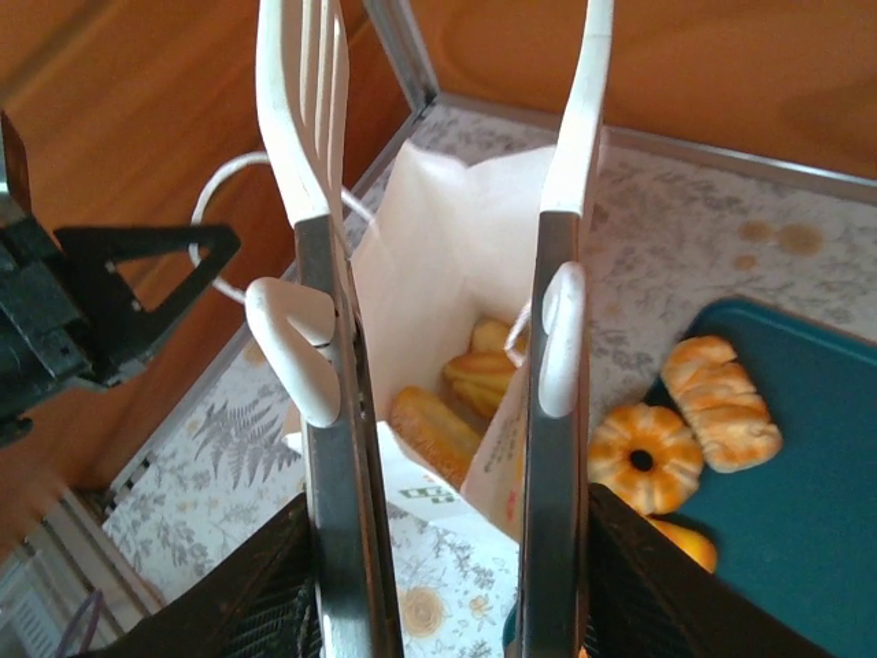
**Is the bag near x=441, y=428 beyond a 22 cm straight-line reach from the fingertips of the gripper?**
yep

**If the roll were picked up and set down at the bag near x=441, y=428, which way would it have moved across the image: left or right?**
left

